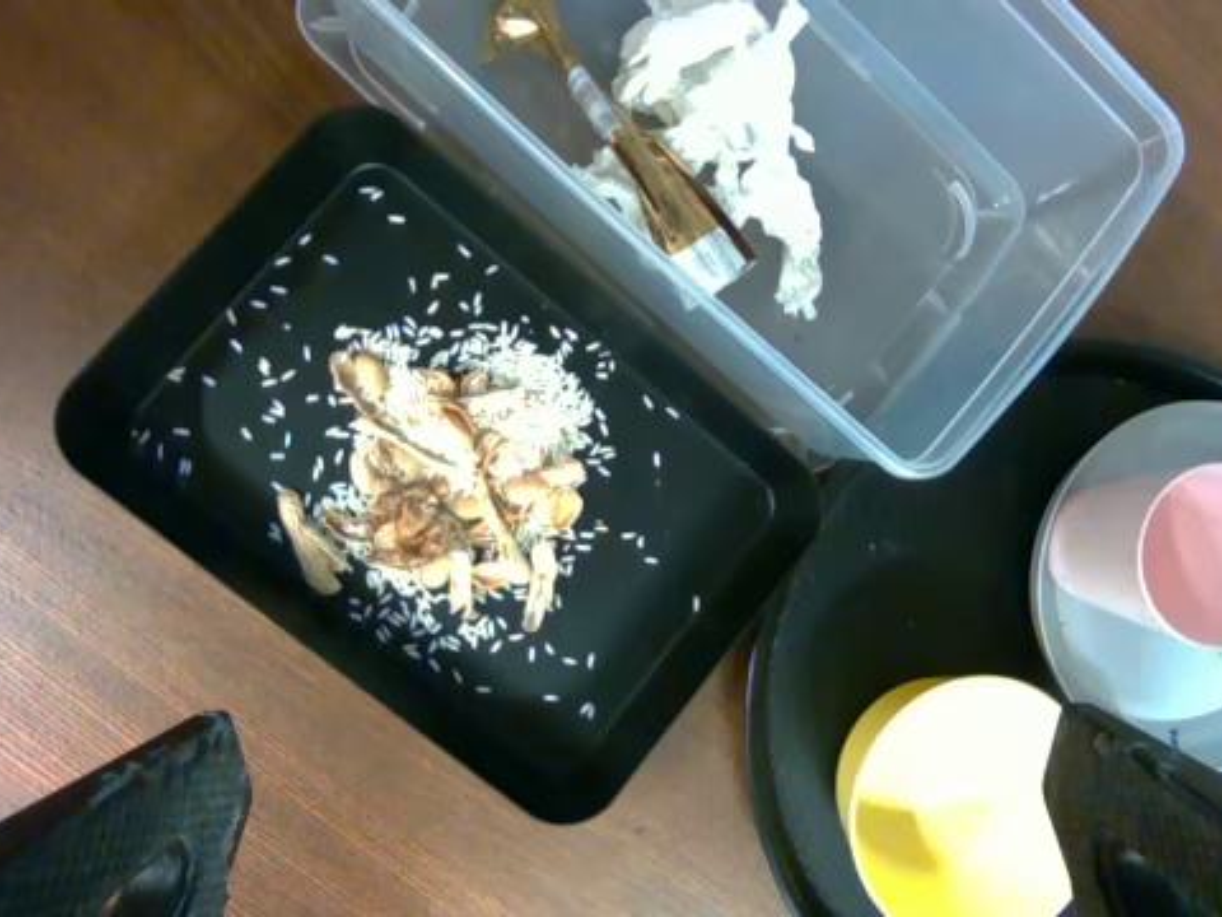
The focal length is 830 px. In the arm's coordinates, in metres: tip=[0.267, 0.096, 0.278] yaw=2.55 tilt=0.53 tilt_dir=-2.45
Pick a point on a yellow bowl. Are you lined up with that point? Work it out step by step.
Yellow bowl: pixel (943, 760)
Where the gripper would land: (547, 565)
Gap right in the picture ≈ 0.194 m
Gap up in the picture ≈ -0.097 m
Picture right, in the arm's axes = (cos(yaw), sin(yaw)) = (cos(2.55), sin(2.55)) = (-0.830, 0.558)
Picture up, in the arm's axes = (-sin(yaw), cos(yaw)) = (-0.558, -0.830)
Move = gap right · picture right + gap up · picture up = 0.194 · (-0.830, 0.558) + (-0.097) · (-0.558, -0.830) = (-0.107, 0.189) m
Goal = tip + move = (0.267, 0.096) + (-0.107, 0.189) = (0.160, 0.285) m
Length of the move = √((-0.107)² + 0.189²) = 0.217 m
Lined up (within 0.02 m)? 0.217 ≥ 0.02, so no
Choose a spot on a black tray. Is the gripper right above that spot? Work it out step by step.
Black tray: pixel (365, 217)
Where the gripper would land: (547, 565)
Gap right in the picture ≈ -0.083 m
Gap up in the picture ≈ 0.154 m
Picture right, in the arm's axes = (cos(yaw), sin(yaw)) = (cos(2.55), sin(2.55)) = (-0.830, 0.558)
Picture up, in the arm's axes = (-sin(yaw), cos(yaw)) = (-0.558, -0.830)
Move = gap right · picture right + gap up · picture up = -0.083 · (-0.830, 0.558) + 0.154 · (-0.558, -0.830) = (-0.017, -0.174) m
Goal = tip + move = (0.267, 0.096) + (-0.017, -0.174) = (0.250, -0.078) m
Length of the move = √((-0.017)² + (-0.174)²) = 0.175 m
Lined up (within 0.02 m)? 0.175 ≥ 0.02, so no
